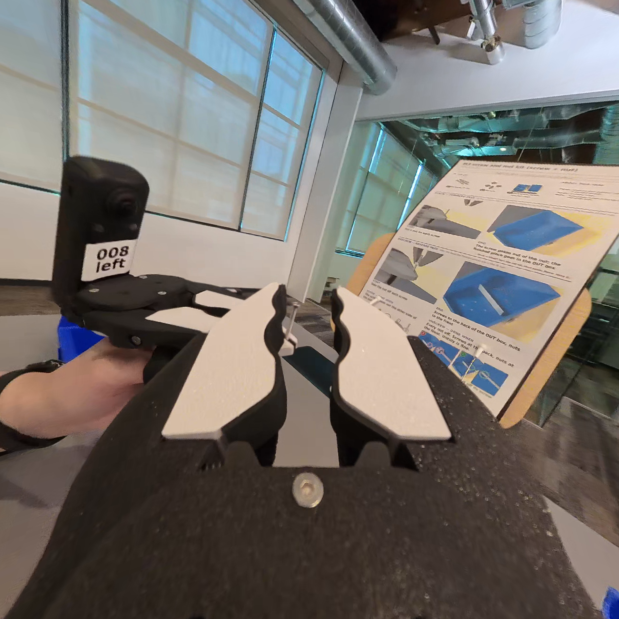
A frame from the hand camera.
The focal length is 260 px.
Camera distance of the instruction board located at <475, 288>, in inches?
It's roughly 15.6 in from the lens.
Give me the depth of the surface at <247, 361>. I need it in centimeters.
The camera is 8.1 cm from the surface at <247, 361>.
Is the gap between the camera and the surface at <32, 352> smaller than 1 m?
yep
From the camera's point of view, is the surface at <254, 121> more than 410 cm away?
nope
